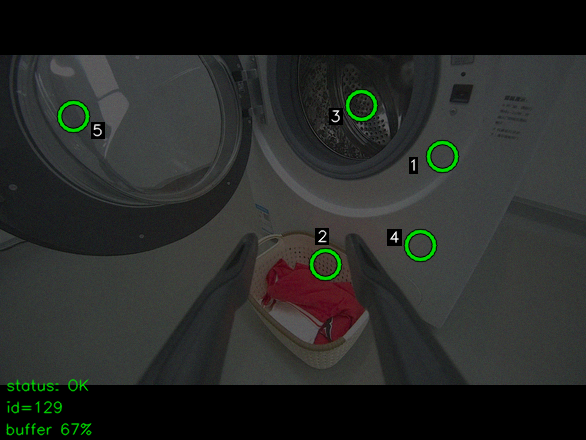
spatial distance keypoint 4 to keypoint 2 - 23 centimetres.
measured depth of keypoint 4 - 41 centimetres.
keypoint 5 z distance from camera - 27 centimetres.
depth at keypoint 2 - 58 centimetres.
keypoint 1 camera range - 33 centimetres.
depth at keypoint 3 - 40 centimetres.
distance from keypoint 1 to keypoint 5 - 50 centimetres.
